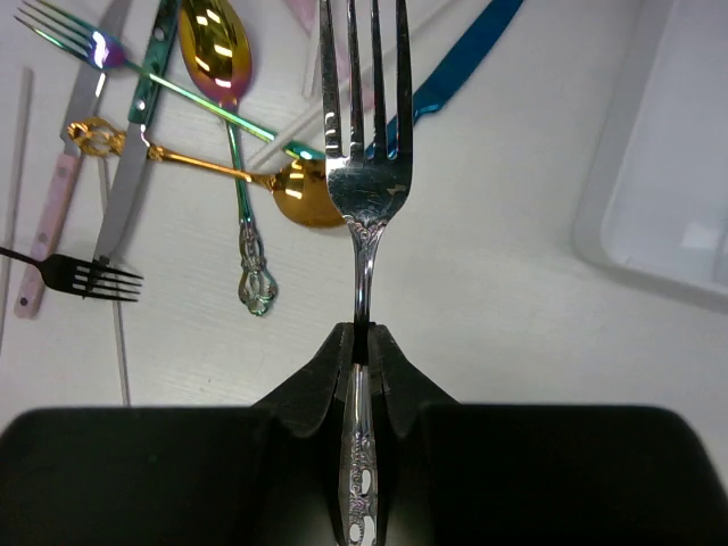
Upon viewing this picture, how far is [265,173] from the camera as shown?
288 millimetres

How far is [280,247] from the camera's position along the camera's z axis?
0.955 ft

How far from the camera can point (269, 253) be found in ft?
0.958

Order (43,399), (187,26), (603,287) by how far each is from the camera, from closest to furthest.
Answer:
(187,26) → (603,287) → (43,399)

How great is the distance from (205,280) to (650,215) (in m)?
0.285

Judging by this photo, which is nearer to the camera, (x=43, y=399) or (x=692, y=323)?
(x=692, y=323)

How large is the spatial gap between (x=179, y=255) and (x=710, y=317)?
34.2 centimetres

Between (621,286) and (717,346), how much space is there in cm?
7.1

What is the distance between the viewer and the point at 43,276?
28.6cm

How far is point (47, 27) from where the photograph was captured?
0.957 feet

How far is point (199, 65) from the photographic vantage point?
0.877 ft

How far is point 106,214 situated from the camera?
0.960 ft

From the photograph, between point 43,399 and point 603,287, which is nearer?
point 603,287

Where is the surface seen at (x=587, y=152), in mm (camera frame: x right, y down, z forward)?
(141, -73, 276)

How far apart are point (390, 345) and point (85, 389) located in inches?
10.92

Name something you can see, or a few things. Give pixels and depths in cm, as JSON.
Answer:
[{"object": "blue knife", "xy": [455, 68], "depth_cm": 27.5}, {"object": "white tray", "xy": [671, 193], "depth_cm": 27.3}, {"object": "black fork", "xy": [80, 275], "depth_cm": 28.8}, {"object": "silver fork", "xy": [366, 171], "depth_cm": 14.0}, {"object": "iridescent spoon", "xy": [216, 46], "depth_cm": 26.2}, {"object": "gold spoon", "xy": [307, 188], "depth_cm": 26.6}]

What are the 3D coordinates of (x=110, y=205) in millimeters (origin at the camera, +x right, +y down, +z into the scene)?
(-163, -43, 292)

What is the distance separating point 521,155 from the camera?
279 mm
